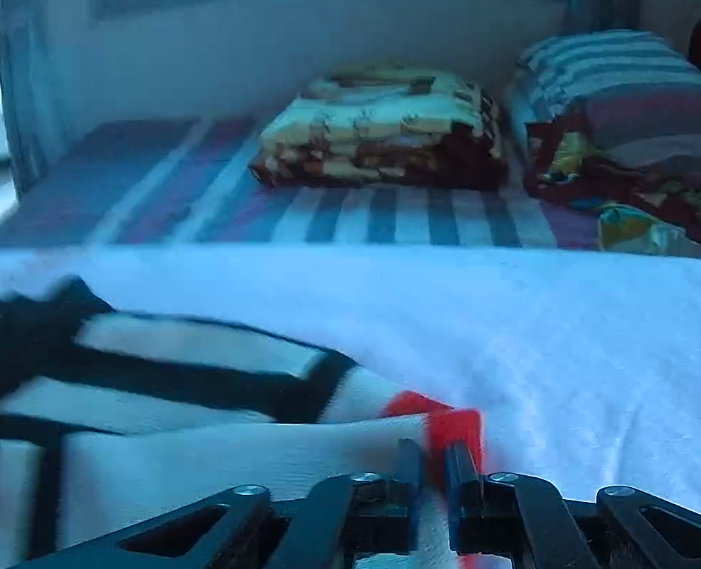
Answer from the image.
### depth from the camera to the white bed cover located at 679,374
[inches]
About 7.0 inches

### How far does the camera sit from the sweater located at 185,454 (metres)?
About 0.146 metres

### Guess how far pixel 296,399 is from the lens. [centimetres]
About 16.9 centimetres

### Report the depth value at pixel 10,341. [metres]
About 0.204 metres

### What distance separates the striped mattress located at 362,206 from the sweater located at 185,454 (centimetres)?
About 83.7 centimetres

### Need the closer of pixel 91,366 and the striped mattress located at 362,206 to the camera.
Pixel 91,366

